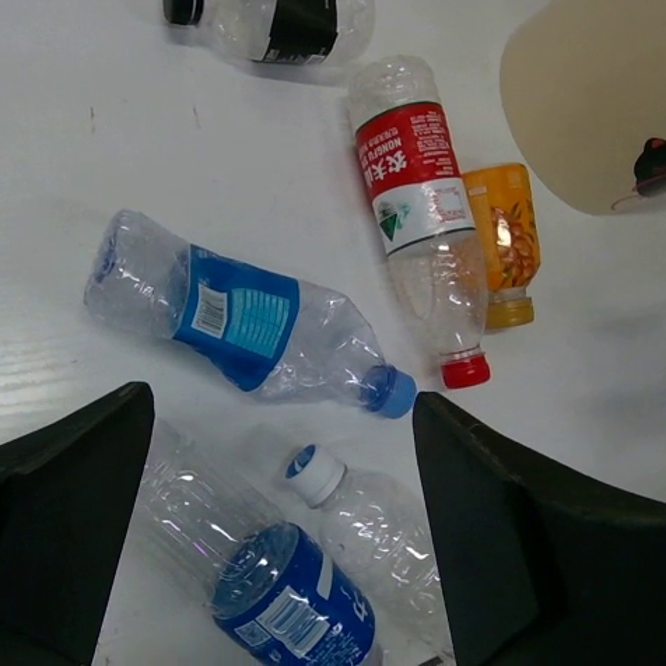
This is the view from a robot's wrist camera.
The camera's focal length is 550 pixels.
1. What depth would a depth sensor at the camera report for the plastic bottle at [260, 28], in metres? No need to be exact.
0.33 meters, roughly.
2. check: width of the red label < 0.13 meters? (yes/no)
Yes.
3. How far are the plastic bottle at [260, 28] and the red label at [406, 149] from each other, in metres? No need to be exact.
About 0.12 meters, straight-line.
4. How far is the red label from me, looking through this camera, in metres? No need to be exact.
Maybe 0.36 meters.
